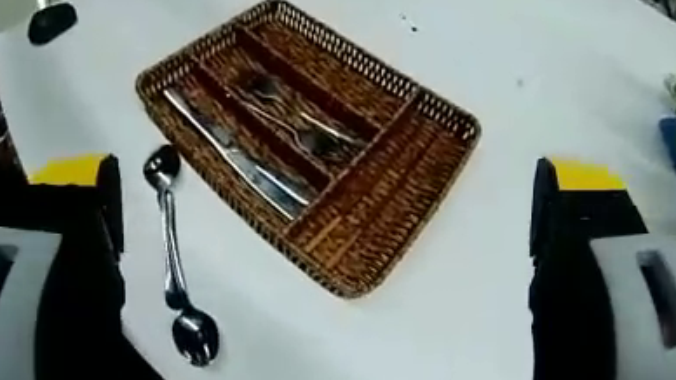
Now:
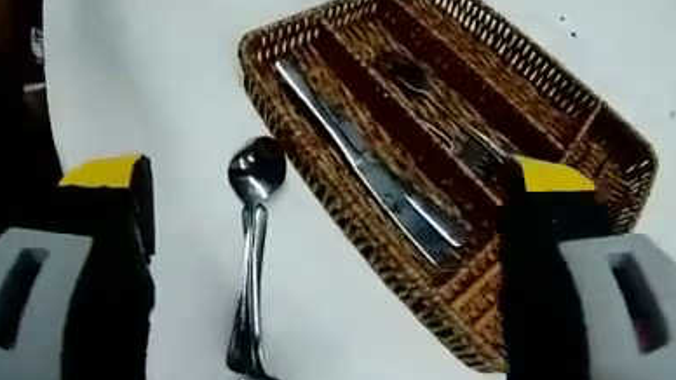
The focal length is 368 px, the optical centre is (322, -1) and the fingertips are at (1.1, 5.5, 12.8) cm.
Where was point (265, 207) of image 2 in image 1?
[171, 192]
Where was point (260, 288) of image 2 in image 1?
[177, 248]
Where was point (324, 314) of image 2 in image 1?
[222, 260]
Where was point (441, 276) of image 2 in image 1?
[296, 226]
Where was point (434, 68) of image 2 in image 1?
[282, 78]
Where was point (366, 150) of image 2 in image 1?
[233, 144]
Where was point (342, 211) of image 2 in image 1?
[220, 187]
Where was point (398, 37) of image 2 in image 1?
[255, 57]
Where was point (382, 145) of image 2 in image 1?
[245, 139]
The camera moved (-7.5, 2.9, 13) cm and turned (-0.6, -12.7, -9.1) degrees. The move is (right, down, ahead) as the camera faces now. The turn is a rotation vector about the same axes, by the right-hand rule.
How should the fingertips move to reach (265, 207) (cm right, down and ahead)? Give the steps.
In image 1: (171, 192)
Lens distortion: too large to triangulate
Estimated depth ≈ 24.5 cm
Right of the camera ≈ -4.4 cm
Down from the camera ≈ 15.9 cm
Offset = (right, down, depth) - fingertips = (-4.4, 15.9, 24.5) - (1.1, 5.5, 12.8) = (-5.5, 10.4, 11.7) cm
If I closed now, would that point be between the fingertips? no
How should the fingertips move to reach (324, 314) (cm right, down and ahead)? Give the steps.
In image 1: (222, 260)
Lens distortion: too large to triangulate
Estimated depth ≈ 18.2 cm
Right of the camera ≈ 0.2 cm
Down from the camera ≈ 21.6 cm
Offset = (right, down, depth) - fingertips = (0.2, 21.6, 18.2) - (1.1, 5.5, 12.8) = (-0.9, 16.1, 5.4) cm
If I closed now, would that point be between the fingertips? no
